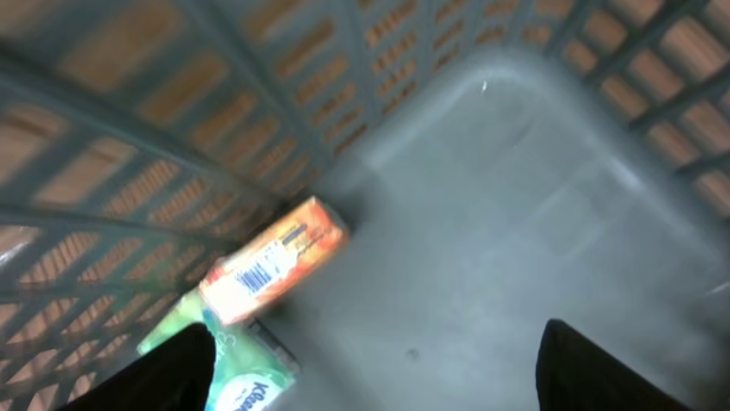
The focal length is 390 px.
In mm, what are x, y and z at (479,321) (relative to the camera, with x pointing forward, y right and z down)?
(227, 67, 68)

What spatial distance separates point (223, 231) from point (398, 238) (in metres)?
0.101

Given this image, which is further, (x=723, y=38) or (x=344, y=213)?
(x=344, y=213)

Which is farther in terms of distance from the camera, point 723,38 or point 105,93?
point 723,38

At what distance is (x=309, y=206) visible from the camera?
189 millimetres

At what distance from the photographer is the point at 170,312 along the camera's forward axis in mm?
212

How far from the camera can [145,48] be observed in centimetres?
8.9

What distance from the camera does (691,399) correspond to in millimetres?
205

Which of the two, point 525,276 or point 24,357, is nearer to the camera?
point 24,357

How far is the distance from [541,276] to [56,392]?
0.885 feet

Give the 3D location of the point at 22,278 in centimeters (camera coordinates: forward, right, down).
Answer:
(12.2, -11.0, 2.3)

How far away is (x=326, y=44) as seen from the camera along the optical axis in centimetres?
13.2

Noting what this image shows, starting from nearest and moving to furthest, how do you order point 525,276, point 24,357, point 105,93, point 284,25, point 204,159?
point 105,93
point 284,25
point 204,159
point 24,357
point 525,276

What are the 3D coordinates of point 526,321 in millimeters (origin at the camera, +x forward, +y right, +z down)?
(224, 94, 67)

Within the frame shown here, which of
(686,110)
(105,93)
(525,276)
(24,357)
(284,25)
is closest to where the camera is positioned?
(105,93)

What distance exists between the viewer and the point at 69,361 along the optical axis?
0.189 meters

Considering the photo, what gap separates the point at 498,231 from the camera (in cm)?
23.0

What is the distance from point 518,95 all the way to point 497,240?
0.288ft

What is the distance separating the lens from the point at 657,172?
0.713 ft

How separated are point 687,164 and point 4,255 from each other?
0.291 m

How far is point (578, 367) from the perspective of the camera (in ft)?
0.237

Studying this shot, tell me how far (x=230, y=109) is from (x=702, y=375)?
27.0cm

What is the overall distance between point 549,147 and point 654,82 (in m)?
0.059
